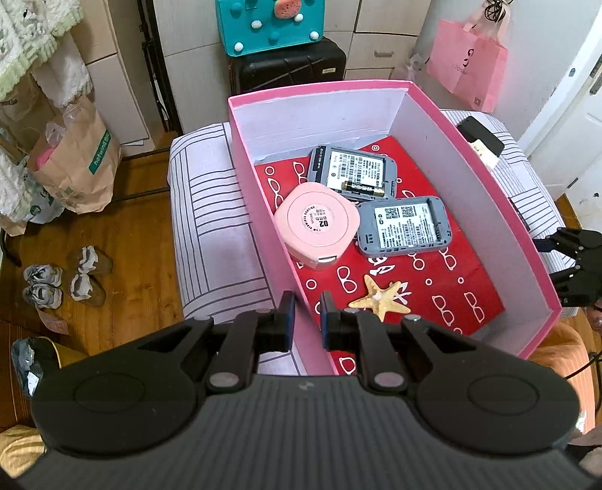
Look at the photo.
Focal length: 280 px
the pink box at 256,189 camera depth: 19.4 cm
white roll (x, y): White roll not visible
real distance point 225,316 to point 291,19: 77.5 cm
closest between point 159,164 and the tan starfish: The tan starfish
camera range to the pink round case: 25.6 cm
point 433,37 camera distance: 91.4 cm
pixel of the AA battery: 363,187
